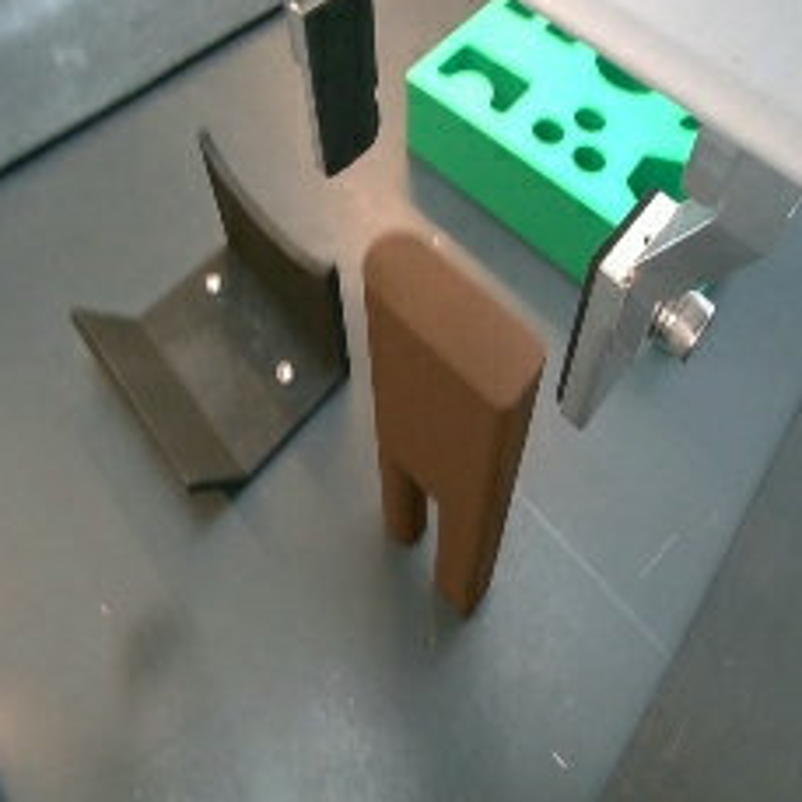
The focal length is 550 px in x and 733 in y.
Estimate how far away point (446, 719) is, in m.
0.253
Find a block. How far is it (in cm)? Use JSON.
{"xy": [453, 372], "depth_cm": 15.9}
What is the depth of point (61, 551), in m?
0.284
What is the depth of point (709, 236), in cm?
9.0
